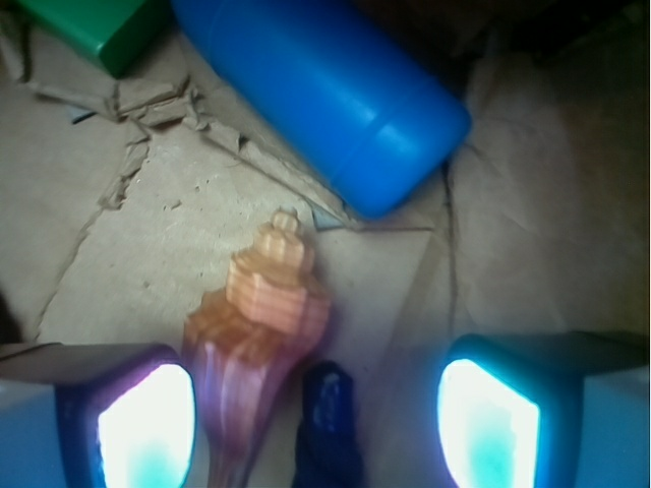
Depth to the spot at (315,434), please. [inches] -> 3.1 in from the camera.
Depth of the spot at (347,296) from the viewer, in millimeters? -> About 91 mm.
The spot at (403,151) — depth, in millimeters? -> Maybe 67 mm.
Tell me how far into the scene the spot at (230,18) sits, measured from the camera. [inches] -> 2.9 in or so.
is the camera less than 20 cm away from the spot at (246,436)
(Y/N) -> Y.
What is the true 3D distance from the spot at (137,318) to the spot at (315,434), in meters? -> ~0.055 m
